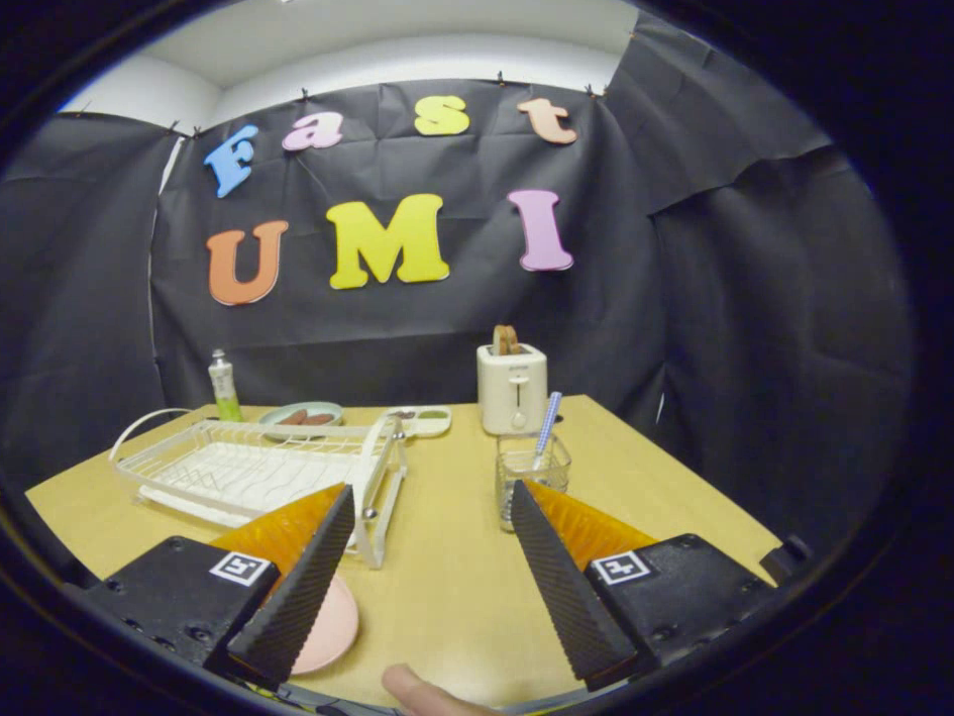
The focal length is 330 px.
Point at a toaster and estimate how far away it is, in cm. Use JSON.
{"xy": [510, 374], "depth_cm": 58.1}
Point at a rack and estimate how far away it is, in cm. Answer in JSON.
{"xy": [222, 472], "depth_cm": 43.5}
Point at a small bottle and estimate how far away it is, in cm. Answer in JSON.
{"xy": [222, 371], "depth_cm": 68.0}
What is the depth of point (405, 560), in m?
0.285
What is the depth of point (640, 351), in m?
0.902
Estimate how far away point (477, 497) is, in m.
0.426
